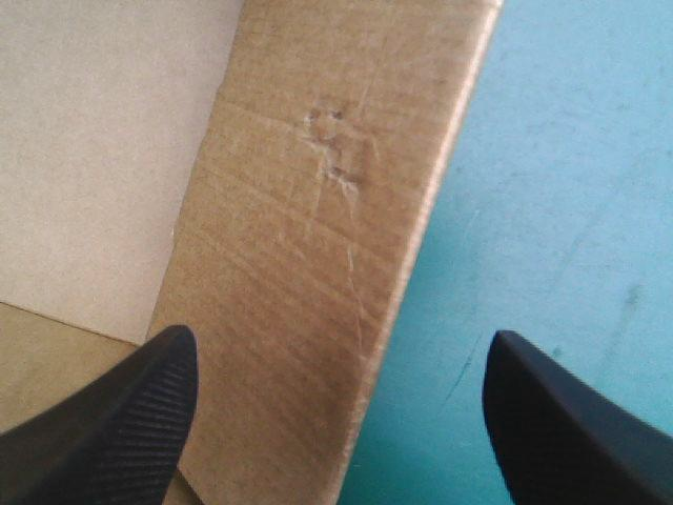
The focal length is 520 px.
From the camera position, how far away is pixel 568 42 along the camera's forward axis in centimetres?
20.3

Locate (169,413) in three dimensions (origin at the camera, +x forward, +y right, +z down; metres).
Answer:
(0.105, -0.033, 0.037)

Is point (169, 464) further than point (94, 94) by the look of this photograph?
No

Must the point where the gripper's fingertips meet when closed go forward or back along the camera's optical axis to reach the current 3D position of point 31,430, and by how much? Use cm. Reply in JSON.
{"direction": "back", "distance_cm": 4.7}

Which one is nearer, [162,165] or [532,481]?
[532,481]

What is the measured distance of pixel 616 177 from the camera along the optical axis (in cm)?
20.8

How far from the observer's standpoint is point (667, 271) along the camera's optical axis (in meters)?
0.21

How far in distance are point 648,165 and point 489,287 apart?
77mm

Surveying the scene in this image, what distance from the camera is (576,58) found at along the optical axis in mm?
203

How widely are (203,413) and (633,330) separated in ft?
0.56

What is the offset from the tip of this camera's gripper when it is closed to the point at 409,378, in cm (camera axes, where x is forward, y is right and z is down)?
(10.3, 3.1, 3.3)

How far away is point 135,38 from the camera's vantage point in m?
0.21

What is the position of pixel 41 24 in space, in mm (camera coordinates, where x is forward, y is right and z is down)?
(213, -119, -82)

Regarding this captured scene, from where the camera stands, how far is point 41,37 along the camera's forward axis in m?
0.21

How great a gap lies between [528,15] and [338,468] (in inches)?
6.97

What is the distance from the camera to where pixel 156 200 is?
0.713 ft

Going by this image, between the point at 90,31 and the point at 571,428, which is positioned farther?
the point at 90,31

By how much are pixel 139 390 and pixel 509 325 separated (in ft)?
0.55

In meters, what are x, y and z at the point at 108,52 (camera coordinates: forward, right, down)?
(0.212, -0.092, -0.071)

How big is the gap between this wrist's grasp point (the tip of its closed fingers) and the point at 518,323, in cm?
12.2

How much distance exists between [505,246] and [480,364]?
2.03 inches

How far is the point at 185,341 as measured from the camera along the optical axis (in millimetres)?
112

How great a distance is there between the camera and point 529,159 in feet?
0.69

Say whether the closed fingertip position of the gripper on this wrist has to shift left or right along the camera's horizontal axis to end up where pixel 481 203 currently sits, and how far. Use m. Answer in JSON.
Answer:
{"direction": "right", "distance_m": 0.059}
